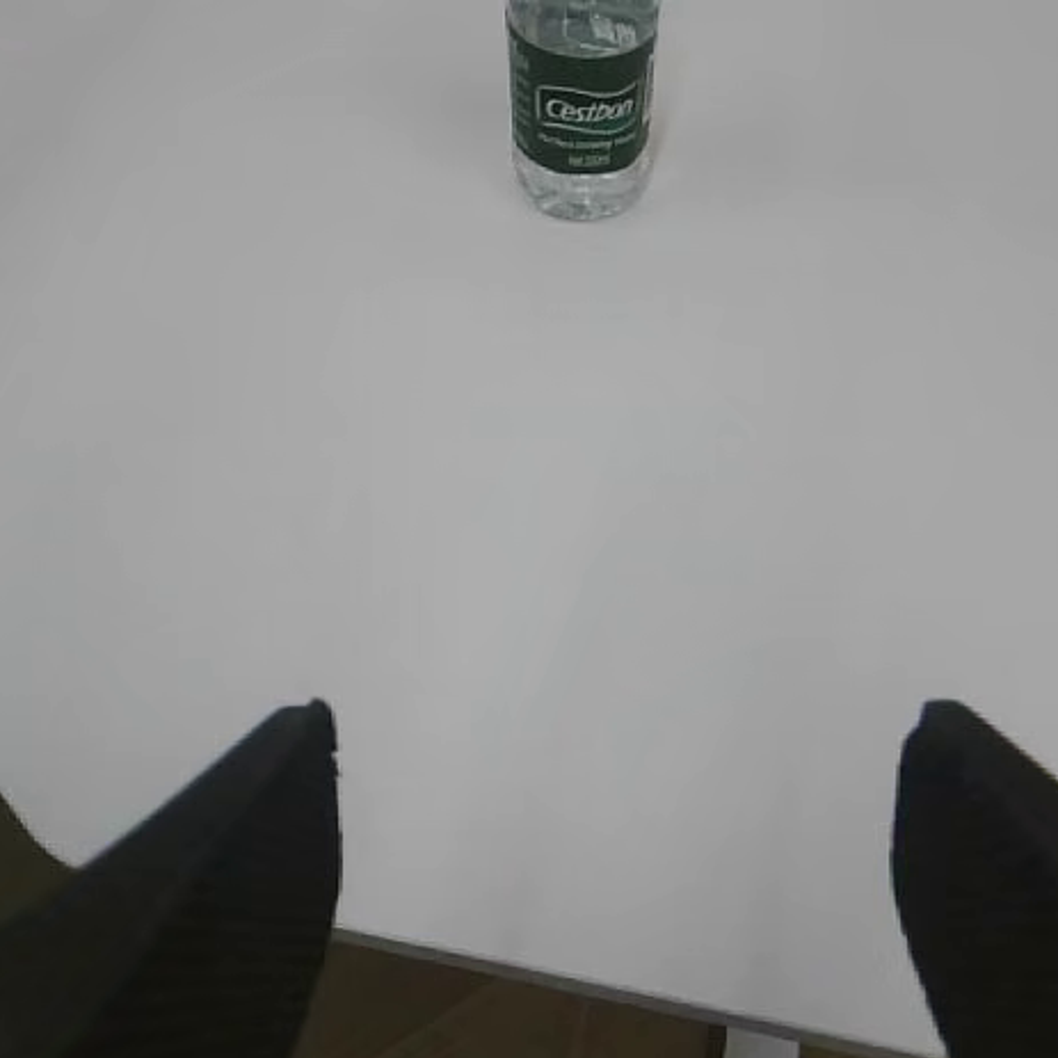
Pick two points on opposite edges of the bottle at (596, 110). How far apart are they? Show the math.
Physical span ≈ 5.6 cm
Edges: (513, 110), (650, 110)
Span in the image = 650 − 513 = 137 px
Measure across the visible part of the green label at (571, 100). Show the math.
Physical span ≈ 5.6 cm
Edges: (513, 97), (649, 106)
Span in the image = √((649 − 513)² + (106 − 97)²) = 136 px
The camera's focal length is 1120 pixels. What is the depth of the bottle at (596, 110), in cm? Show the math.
Depth = focal length × physical span / span in the image = 1120 × 5.6 / 137 = 45.8 cm
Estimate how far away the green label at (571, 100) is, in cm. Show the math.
Depth = focal length × physical span / span in the image = 1120 × 5.6 / 136 = 46.1 cm
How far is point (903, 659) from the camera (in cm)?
37.2
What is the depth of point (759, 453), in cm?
42.1
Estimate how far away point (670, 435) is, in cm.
42.4
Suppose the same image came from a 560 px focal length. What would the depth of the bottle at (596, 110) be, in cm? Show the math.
Depth = focal length × physical span / span in the image = 560 × 5.6 / 137 = 22.9 cm
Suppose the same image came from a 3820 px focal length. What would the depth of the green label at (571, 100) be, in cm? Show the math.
Depth = focal length × physical span / span in the image = 3820 × 5.6 / 136 = 157.3 cm
